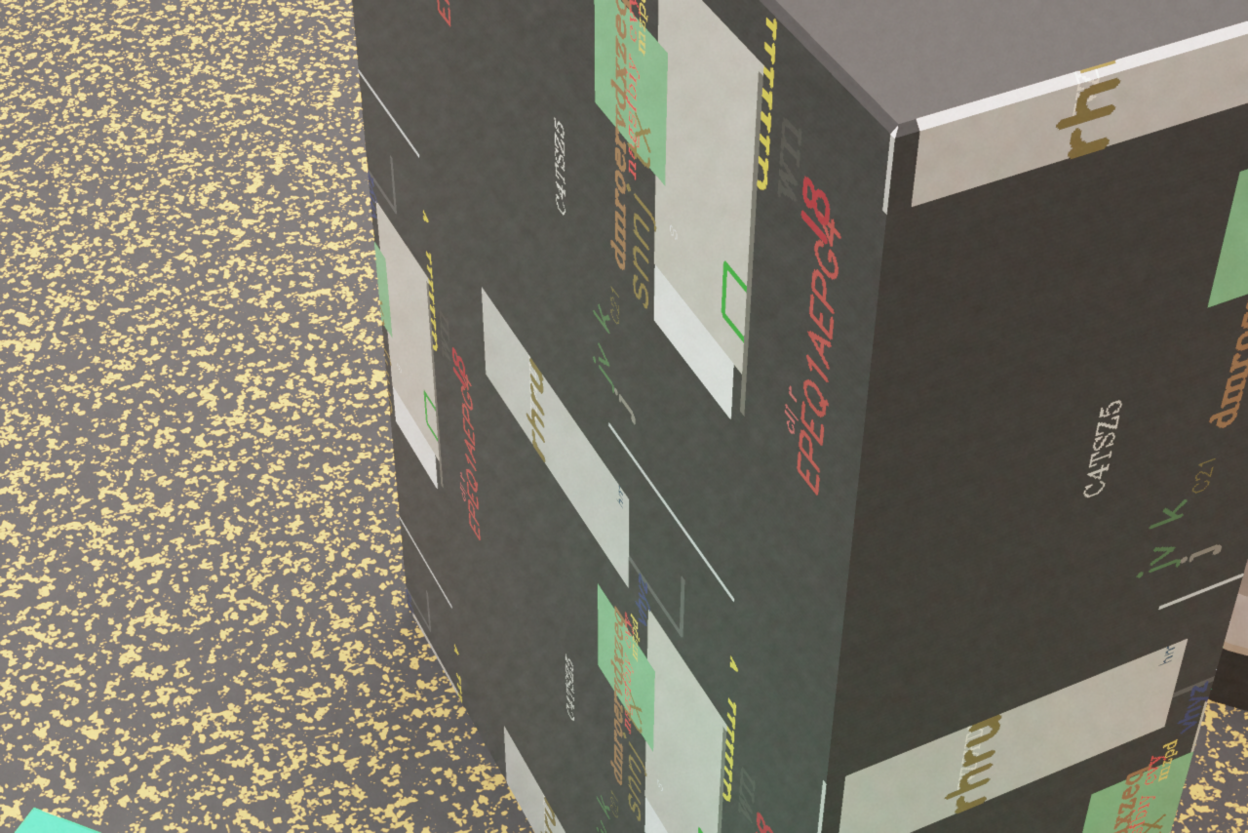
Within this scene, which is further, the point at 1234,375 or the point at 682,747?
the point at 682,747

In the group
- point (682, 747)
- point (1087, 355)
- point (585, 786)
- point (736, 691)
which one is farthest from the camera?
point (585, 786)

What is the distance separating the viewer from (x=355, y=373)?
0.494 m

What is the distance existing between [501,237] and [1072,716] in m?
0.103

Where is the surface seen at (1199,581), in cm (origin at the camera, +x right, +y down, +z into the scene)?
(7.1, 2.0, 27.2)

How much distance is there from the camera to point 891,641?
0.249 metres

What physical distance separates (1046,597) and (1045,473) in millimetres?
22

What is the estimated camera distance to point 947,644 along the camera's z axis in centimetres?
25.5

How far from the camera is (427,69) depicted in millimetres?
322

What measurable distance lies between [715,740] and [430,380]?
10.3 cm

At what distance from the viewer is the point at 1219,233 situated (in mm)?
229

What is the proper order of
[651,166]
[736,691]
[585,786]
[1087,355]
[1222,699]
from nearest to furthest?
[1087,355]
[651,166]
[736,691]
[585,786]
[1222,699]

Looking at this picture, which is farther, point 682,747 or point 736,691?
point 682,747

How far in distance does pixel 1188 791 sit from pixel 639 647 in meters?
0.146

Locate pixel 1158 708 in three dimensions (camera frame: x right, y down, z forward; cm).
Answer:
(6.9, 3.8, 28.7)

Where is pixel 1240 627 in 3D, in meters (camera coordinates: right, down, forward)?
(0.114, 0.039, 0.411)

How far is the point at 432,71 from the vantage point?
32.0cm

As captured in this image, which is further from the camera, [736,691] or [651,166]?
[736,691]

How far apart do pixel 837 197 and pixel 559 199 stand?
7.9cm

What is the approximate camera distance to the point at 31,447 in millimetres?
476

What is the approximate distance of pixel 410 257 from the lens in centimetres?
36.1

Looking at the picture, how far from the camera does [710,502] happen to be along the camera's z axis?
269mm

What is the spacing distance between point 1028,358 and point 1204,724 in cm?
21.6
